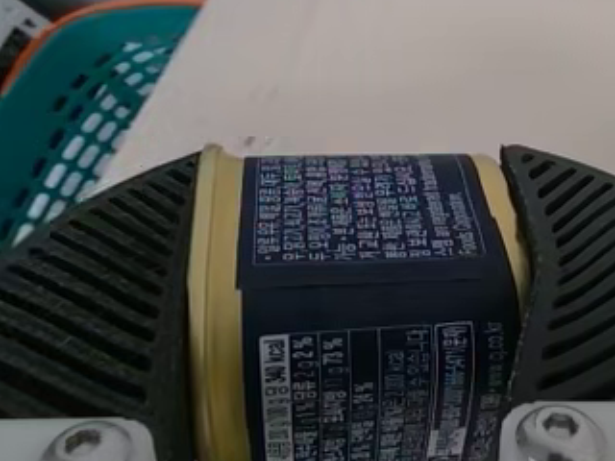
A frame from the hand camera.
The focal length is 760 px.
(1) how far away is the gold-rimmed metal can at (373, 340) from the camera in this shot
Tell me briefly. Don't guess: give unknown if it isn't shown.
Solution: Looks like 4 inches.
